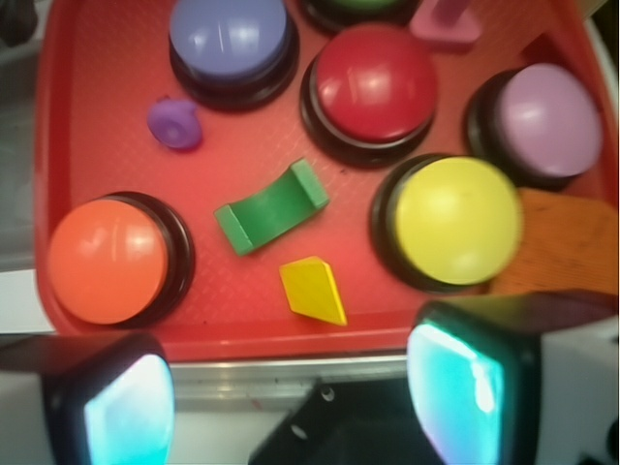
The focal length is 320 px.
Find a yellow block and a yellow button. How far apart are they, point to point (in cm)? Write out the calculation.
Yellow block: at (308, 281), depth ~ 16.8 cm
Yellow button: at (457, 213), depth ~ 17.0 cm
Offset in the image plane ~ 8.8 cm
Depth offset = 17.0 - 16.8 = 0.2 cm
Straight-line distance = sqrt(offset in the image plane**2 + depth offset**2) = sqrt(8.8**2 + 0.2**2) = 8.8 cm
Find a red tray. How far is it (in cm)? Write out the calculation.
Position in the image: (104, 72)
Opposite edges: (36, 180), (381, 180)
Apparent span = 381 - 36 = 345 px
True span ~ 22.4 cm
Depth = focal length * true span / apparent span = 320 * 22.4 / 345 = 20.8 cm
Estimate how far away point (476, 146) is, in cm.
19.9
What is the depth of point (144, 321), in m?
0.191
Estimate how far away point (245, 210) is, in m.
0.190
